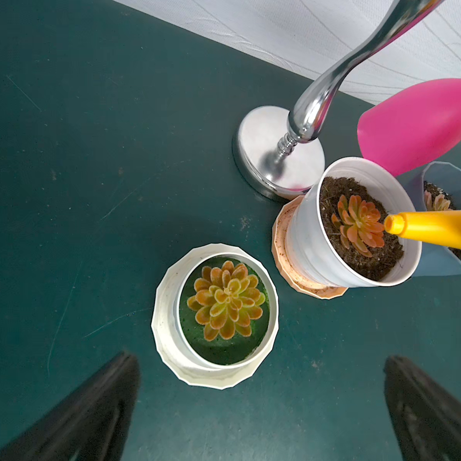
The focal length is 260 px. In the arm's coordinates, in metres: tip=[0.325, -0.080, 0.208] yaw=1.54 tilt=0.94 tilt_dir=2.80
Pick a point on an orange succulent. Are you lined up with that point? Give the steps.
Orange succulent: at (358, 223)
Where the gripper would land if it went straight down: (199, 354)
Error right in the image ≈ 0.142 m
Error up in the image ≈ 0.111 m
Image right, in the arm's axes = (cos(yaw), sin(yaw)) = (cos(1.54), sin(1.54)) = (0.031, 1.000)
Image up, in the arm's axes = (-sin(yaw), cos(yaw)) = (-1.000, 0.031)
Move = error right * image right + error up * image up = 0.142 * (0.031, 1.000) + 0.111 * (-1.000, 0.031) = (-0.107, 0.145) m
Goal = tip + move = (0.325, -0.080) + (-0.107, 0.145) = (0.218, 0.065) m
Distance to move = sqrt((-0.107)^2 + 0.145^2) = 0.180 m
Lined up (within 0.02 m)? 0.180 >= 0.02, so no
